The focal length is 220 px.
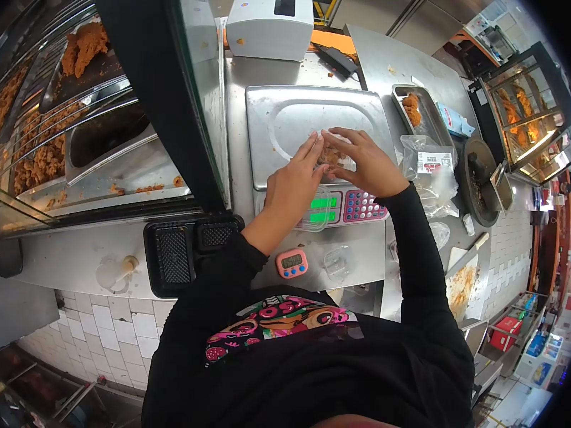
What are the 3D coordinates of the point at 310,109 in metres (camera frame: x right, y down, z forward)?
(0.057, -0.219, 0.425)

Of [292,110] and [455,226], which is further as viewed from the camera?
[455,226]

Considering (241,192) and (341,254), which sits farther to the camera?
(241,192)

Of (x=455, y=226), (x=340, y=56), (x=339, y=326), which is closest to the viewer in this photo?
(x=339, y=326)

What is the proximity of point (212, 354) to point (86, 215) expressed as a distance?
36.2 centimetres

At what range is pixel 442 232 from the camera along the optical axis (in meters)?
0.52

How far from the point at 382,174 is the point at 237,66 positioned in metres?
0.52

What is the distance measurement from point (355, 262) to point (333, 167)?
0.903 ft

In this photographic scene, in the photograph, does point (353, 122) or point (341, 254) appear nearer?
point (353, 122)

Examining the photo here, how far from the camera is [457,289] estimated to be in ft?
1.96

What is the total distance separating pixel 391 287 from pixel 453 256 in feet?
0.97

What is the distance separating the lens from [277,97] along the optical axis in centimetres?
41.4

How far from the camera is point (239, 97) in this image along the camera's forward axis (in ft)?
1.67

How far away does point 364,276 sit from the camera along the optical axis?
537mm

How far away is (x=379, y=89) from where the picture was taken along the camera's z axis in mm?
580

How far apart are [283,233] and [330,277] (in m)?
0.26

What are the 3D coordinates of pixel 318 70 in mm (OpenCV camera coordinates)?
(106, -422, 544)

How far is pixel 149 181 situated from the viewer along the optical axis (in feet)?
1.12

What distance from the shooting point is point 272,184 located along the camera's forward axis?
1.109 ft

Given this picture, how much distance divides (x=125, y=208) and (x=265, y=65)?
0.54 m

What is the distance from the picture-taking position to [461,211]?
2.008ft

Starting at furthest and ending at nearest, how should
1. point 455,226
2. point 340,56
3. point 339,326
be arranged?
1. point 455,226
2. point 340,56
3. point 339,326

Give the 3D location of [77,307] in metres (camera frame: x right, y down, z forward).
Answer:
(-1.480, 0.671, 0.931)
